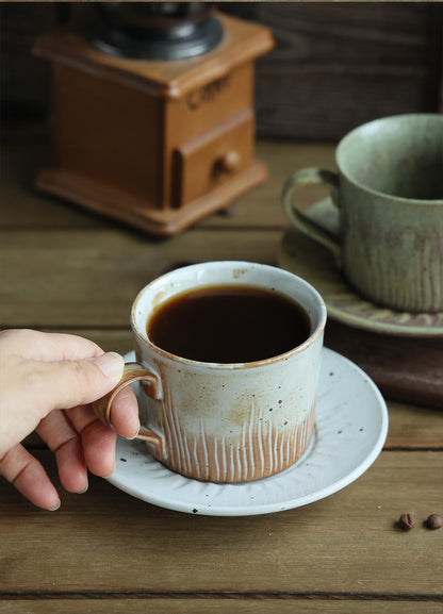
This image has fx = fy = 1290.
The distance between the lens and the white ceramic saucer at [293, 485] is 60.8 cm.
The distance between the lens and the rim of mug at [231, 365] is 57.8 cm.
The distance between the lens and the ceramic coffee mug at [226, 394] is 58.7 cm.
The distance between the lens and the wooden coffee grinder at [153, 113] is 83.1 cm.
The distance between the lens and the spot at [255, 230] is 87.2 cm.
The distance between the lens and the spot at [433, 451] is 67.1 cm.
